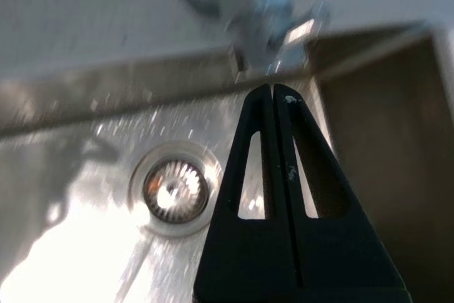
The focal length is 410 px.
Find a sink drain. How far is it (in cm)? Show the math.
Pixel: (177, 171)
Endpoints: (164, 235), (183, 141)
Apparent size = sqrt((183 - 164)^2 + (235 - 141)^2) = 96 px
True size: about 11.7 cm
Depth = focal length * true size / apparent size = 410 * 11.7 / 96 = 50.0 cm
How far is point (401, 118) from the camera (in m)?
0.464
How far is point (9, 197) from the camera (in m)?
0.444
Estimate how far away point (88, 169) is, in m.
0.471
